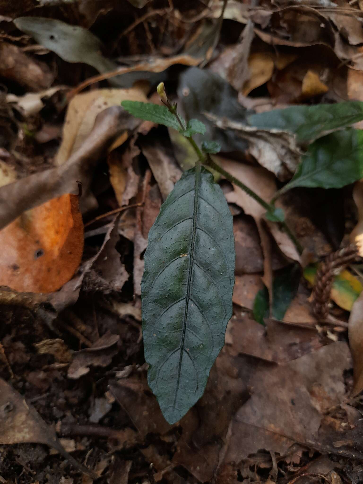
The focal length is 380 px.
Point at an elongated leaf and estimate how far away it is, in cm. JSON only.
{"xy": [187, 291], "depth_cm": 15.8}
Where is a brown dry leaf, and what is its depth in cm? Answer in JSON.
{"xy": [289, 401], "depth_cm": 17.7}
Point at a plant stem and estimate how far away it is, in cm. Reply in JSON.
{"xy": [235, 180], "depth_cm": 19.2}
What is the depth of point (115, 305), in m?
0.195
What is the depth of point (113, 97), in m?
0.225
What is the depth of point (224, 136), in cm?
22.3
